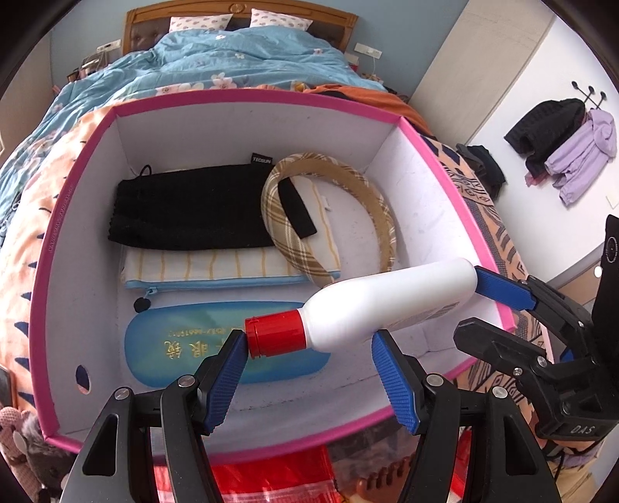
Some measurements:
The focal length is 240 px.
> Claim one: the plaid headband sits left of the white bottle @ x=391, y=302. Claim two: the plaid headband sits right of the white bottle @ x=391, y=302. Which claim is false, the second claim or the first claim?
the second claim
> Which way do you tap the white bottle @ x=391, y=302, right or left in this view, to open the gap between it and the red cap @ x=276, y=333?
right
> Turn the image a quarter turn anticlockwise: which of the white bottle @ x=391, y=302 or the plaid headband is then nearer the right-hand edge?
the white bottle
